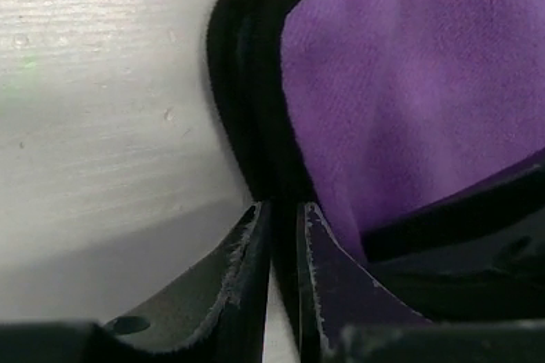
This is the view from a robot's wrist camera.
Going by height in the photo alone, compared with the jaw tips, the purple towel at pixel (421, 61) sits higher.
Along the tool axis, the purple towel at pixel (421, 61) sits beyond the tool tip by 6.2 centimeters.
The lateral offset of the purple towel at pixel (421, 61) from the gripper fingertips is 4.6 centimeters right.
